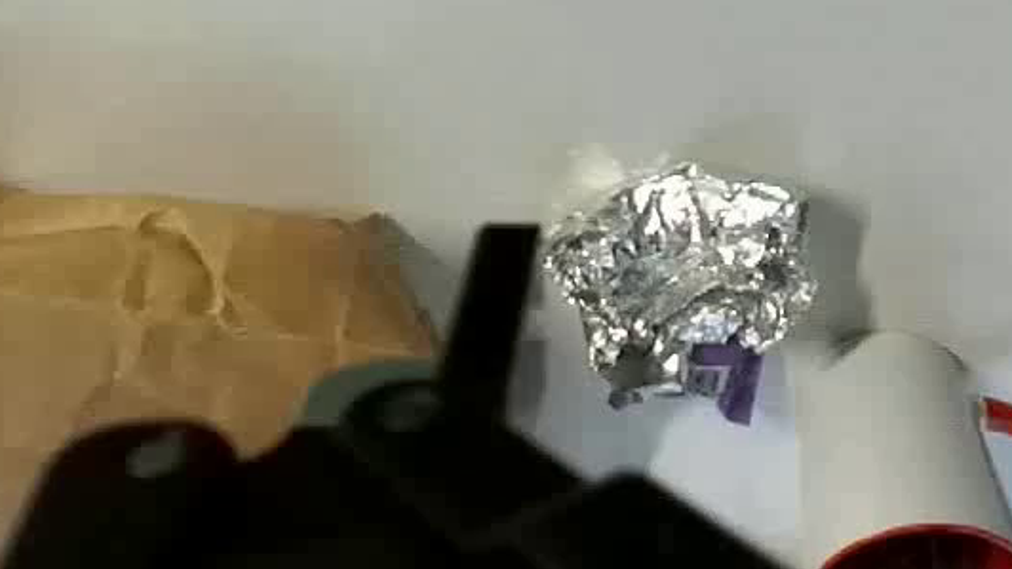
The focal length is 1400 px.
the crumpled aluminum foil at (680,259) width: 95 mm
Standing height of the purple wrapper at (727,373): 25 mm
